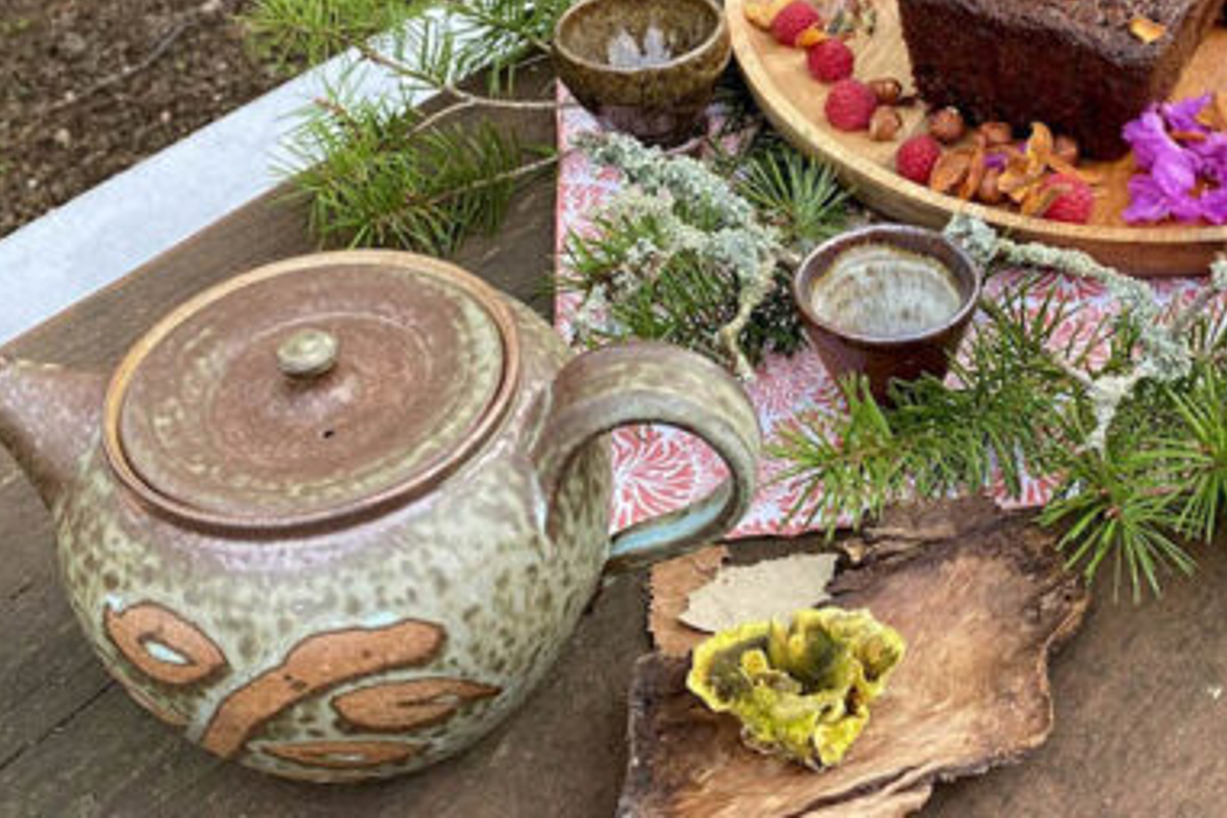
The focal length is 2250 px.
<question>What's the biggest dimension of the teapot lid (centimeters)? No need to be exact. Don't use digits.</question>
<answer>twelve centimetres</answer>
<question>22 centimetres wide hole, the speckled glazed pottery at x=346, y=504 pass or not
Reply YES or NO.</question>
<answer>YES</answer>
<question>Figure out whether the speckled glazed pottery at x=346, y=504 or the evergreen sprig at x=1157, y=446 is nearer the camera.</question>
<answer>the speckled glazed pottery</answer>
